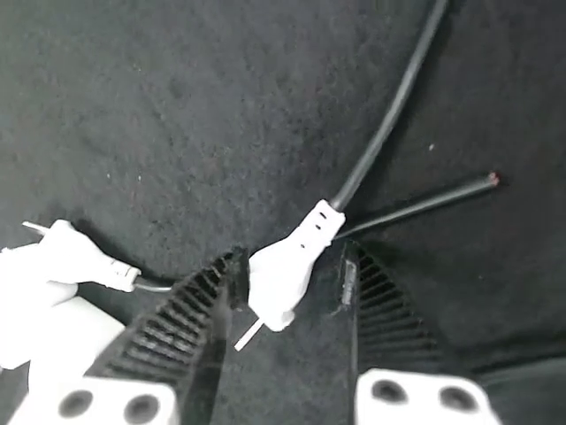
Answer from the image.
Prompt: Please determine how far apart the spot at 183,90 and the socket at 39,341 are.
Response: 4.5 inches

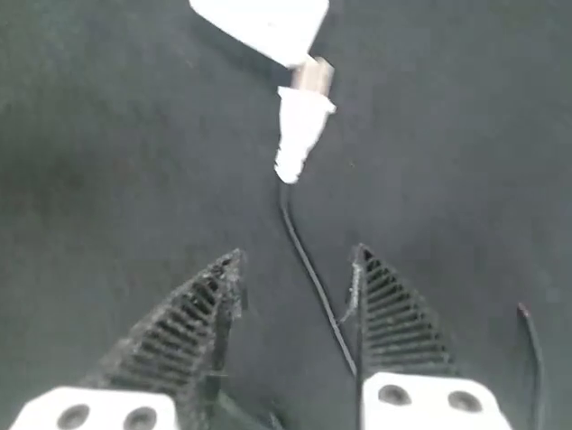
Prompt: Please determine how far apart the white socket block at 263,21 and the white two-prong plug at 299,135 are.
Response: 2.0 inches

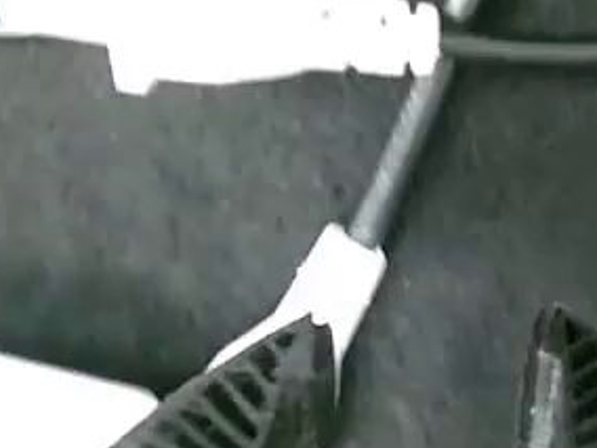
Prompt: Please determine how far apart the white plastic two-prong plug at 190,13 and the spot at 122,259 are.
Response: 1.8 inches

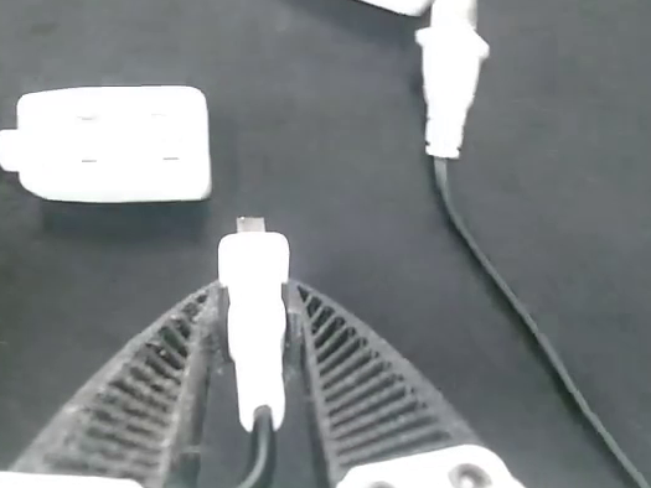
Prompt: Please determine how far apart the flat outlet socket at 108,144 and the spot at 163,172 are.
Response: 0.6 inches

